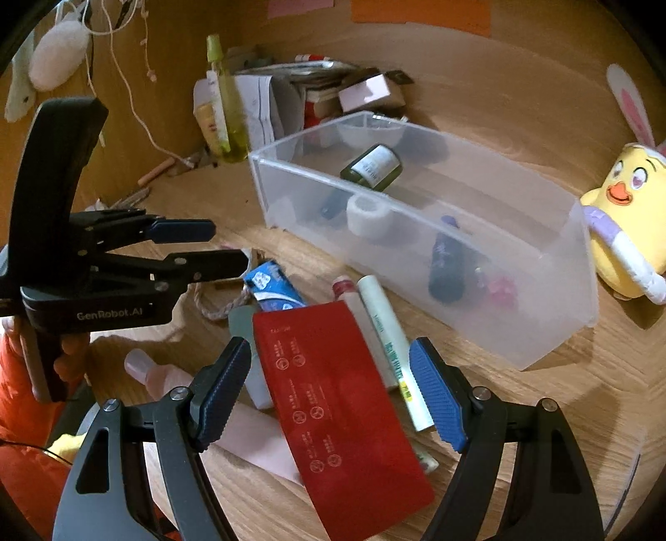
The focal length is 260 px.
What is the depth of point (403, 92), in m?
0.298
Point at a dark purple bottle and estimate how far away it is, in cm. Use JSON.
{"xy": [448, 266], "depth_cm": 12.8}
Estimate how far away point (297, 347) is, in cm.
12.3
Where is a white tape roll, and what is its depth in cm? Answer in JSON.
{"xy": [369, 214], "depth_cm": 14.6}
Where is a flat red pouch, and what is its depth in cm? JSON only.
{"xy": [337, 412], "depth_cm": 10.5}
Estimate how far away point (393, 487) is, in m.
0.081
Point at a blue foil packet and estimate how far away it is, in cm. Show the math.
Position in the image: (273, 287)
Edges: (257, 303), (288, 280)
Apparent span = √((288 − 257)² + (303 − 280)²) = 39 px
Real span ≈ 2.7 cm
Depth = focal length × real span ÷ apparent span = 260 × 2.7 ÷ 39 = 18.0 cm
